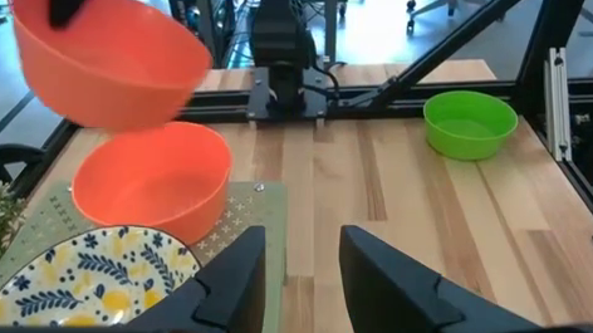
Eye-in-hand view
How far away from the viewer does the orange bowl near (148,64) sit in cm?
29.3

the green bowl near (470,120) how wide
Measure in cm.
11.5

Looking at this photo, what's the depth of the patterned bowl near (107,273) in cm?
25.3

